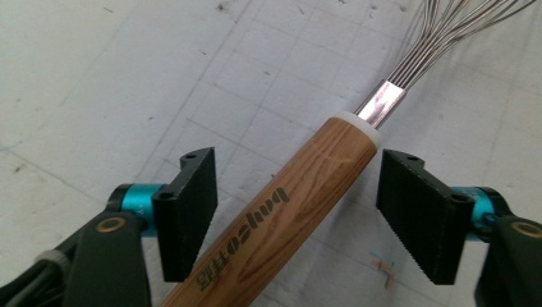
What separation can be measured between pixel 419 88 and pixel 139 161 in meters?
0.126

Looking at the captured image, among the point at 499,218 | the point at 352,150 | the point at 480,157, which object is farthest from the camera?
the point at 480,157

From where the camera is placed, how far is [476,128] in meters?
0.117

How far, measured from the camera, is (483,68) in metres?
0.125

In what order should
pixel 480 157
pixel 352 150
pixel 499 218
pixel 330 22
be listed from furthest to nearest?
pixel 330 22
pixel 480 157
pixel 352 150
pixel 499 218

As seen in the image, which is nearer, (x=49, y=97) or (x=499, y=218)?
(x=499, y=218)

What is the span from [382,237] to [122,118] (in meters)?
0.119

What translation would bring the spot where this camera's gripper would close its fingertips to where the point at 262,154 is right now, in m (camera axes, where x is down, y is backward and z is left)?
(-0.007, -0.002, 0.013)

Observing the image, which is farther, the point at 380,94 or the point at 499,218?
the point at 380,94

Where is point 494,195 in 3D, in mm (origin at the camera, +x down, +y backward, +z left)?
(11, -71, -58)

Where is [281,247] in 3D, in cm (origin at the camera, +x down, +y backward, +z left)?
(2.9, -8.7, -0.3)

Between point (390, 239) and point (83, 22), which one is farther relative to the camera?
point (83, 22)

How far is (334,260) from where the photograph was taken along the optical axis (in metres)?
0.104

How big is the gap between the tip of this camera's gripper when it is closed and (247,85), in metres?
0.045

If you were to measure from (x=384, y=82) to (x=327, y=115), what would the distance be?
3.0 centimetres

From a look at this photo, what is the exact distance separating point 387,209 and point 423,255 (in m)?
0.019

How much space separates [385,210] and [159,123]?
9.7cm

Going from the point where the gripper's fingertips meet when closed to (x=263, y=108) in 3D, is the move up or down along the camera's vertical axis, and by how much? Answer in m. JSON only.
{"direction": "up", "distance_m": 0.027}

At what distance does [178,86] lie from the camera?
0.126 m

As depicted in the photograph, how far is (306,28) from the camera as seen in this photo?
0.437 ft

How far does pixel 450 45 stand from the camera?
129 mm

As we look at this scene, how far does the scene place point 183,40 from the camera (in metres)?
0.132

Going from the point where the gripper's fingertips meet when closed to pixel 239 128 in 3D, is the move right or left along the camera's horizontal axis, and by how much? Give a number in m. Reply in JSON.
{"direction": "left", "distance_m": 0.023}

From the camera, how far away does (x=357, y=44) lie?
13.0 centimetres

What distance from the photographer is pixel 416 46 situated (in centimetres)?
12.9

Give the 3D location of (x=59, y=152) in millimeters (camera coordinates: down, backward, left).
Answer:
(0, -117, 90)

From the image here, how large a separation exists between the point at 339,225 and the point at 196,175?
60 millimetres
